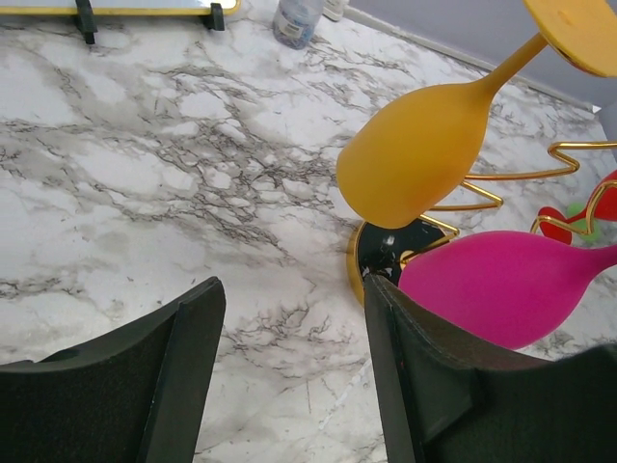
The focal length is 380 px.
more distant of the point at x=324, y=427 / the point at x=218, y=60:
The point at x=218, y=60
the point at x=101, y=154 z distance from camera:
37.2 cm
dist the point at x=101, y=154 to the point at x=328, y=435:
35.1 cm
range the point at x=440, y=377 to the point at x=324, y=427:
33.3 cm
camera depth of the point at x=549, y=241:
21.0 cm
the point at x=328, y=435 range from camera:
35.7 cm
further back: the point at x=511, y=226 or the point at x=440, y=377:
The point at x=511, y=226
